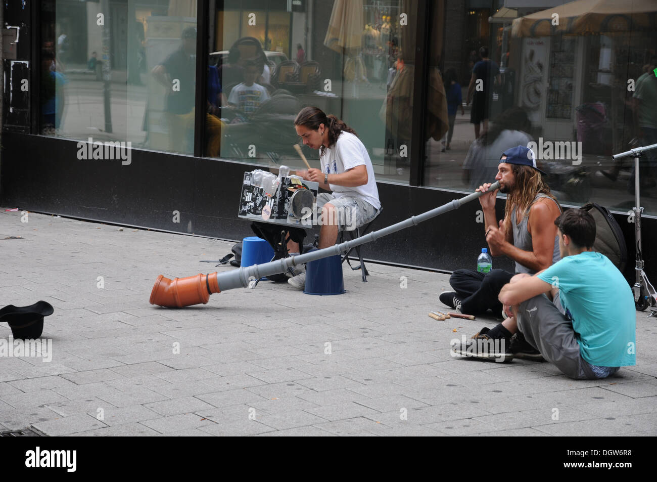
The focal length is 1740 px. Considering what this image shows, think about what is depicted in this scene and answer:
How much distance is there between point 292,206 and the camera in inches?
552

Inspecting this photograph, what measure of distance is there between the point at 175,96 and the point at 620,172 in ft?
24.9

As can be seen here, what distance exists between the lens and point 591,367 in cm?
981

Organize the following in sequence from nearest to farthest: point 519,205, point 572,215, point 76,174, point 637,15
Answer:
point 572,215, point 519,205, point 637,15, point 76,174

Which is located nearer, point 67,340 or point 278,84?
point 67,340

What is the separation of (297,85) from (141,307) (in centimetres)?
654

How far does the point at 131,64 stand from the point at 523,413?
13.7 meters

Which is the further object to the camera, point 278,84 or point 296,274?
point 278,84

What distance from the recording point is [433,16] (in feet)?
54.8

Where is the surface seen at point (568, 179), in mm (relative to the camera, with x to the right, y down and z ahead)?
(2127, -542, 15406)

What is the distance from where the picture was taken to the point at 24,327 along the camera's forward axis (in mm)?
11109

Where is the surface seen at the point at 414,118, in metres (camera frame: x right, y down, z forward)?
(0.84, -1.20, 17.02)

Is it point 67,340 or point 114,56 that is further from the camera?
point 114,56

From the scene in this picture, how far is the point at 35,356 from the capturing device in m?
10.6

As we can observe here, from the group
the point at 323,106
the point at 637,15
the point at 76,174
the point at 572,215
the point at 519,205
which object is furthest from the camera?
the point at 76,174

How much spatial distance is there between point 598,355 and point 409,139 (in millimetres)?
7933

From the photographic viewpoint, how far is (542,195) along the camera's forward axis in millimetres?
10953

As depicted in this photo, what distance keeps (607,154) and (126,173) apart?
7.90 m

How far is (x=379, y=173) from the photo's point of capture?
1795cm

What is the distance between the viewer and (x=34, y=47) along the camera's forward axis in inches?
896

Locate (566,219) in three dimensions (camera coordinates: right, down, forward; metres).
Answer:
(1.30, -0.12, 9.48)

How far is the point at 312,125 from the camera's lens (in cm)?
1475
